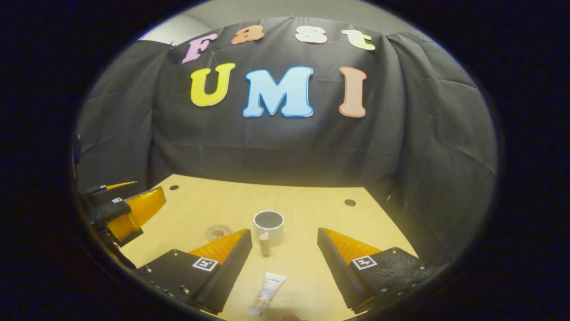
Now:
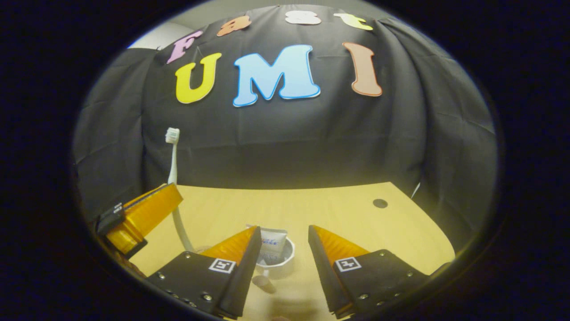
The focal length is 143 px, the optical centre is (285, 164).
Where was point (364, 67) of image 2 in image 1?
[353, 91]
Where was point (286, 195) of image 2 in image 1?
[278, 190]
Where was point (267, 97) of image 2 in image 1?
[271, 112]
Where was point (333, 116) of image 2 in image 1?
[321, 132]
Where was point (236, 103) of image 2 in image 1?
[245, 113]
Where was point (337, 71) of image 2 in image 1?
[330, 94]
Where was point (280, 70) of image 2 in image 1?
[284, 90]
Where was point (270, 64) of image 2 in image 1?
[277, 83]
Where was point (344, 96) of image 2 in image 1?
[332, 116]
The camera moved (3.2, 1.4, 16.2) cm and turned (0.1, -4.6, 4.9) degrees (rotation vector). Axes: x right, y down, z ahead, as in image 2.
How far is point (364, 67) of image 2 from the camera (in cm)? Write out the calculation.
Same point in image 1: (353, 91)
Lens distortion: too large to triangulate
Depth by eye ≈ 40.8 cm
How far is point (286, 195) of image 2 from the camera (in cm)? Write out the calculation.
Same point in image 1: (278, 190)
Lens distortion: small
Corrected for the turn = (278, 190) rotated by (-0.1, 4.6, -4.9) degrees = (292, 190)
Parallax in x = 292 − 286 = 6 px, too small to triangulate
Depth by eye ≈ 49.3 cm
